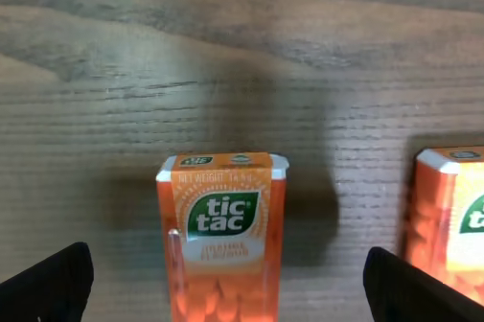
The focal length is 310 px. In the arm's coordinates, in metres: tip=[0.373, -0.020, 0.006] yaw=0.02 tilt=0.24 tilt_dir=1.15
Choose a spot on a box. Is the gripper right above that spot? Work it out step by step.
Box: at (220, 231)
Spot straight below the gripper: (222, 264)
Offset right in the picture ≈ 0.000 m
Offset up in the picture ≈ 0.011 m
Picture right, in the arm's axes = (cos(yaw), sin(yaw)) = (cos(0.02), sin(0.02)) = (1.000, 0.020)
Picture up, in the arm's axes = (-sin(yaw), cos(yaw)) = (-0.020, 1.000)
Move = offset right × picture right + offset up × picture up = 0.000 × (1.000, 0.020) + 0.011 × (-0.020, 1.000) = (0.000, 0.011) m
Target = tip + move = (0.373, -0.020) + (0.000, 0.011) = (0.373, -0.009) m
Distance to move = √(0.000² + 0.011²) = 0.011 m
Lined up (within 0.02 m)? 0.011 < 0.02, so yes
